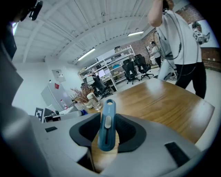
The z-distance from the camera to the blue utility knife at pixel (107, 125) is 0.3 ft.
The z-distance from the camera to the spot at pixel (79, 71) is 10.3 ft.
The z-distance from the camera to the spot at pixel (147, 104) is 0.9 ft.
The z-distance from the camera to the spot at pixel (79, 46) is 6.4 ft.
